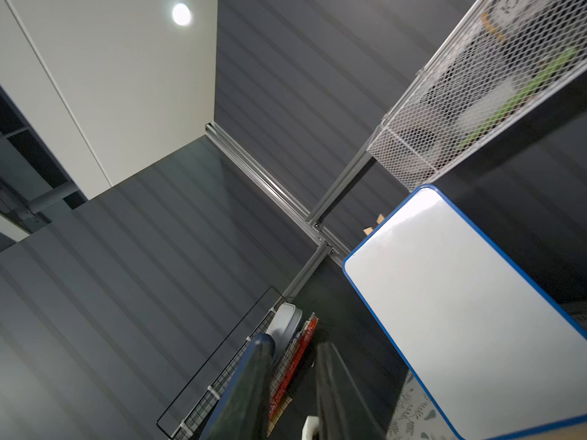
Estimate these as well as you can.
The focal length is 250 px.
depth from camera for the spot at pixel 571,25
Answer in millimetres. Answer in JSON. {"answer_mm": 216}
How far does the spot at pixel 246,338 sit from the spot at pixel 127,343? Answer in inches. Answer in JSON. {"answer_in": 10.4}
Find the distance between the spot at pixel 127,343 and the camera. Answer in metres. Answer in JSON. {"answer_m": 0.563}
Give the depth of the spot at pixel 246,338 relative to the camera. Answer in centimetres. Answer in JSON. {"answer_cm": 63.5}
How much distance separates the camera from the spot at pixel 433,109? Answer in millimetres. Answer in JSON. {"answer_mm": 376}
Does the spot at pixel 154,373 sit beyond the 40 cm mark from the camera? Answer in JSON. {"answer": true}
